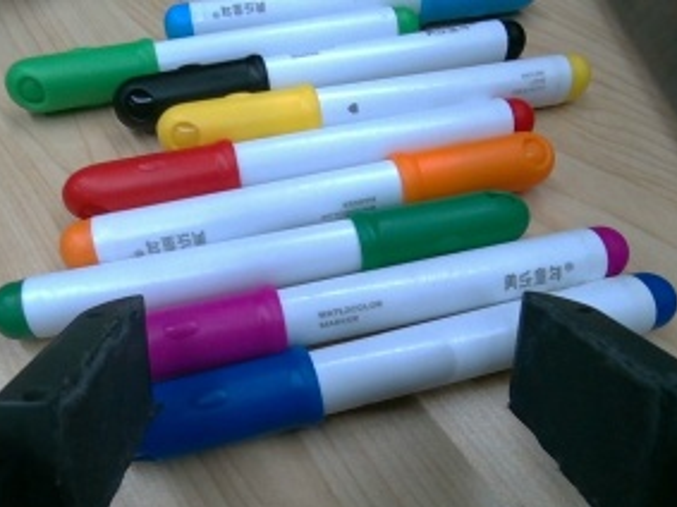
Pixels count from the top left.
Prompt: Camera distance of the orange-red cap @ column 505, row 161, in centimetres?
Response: Approx. 14.0 centimetres

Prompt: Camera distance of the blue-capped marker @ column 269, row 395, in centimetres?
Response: Approx. 10.8 centimetres

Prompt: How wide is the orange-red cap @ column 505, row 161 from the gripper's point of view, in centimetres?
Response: Approx. 1.3 centimetres

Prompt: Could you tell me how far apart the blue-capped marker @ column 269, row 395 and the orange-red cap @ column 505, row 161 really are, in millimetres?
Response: Approx. 91 millimetres

